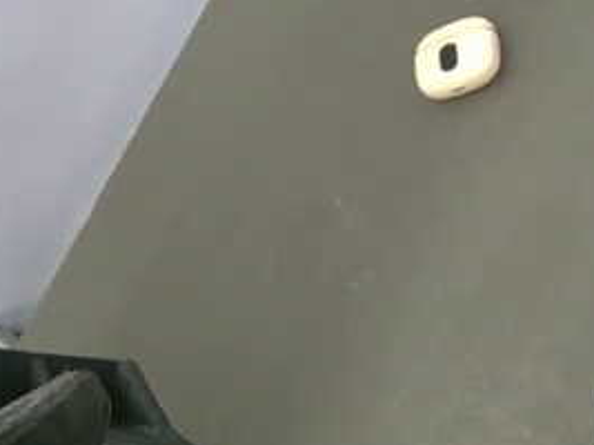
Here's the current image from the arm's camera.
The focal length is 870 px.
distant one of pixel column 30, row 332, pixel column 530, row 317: Pixel column 30, row 332
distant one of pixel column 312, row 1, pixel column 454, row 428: Pixel column 312, row 1
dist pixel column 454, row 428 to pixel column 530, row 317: 2.8 inches
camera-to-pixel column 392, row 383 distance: 19.1 inches
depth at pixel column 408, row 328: 19.4 inches
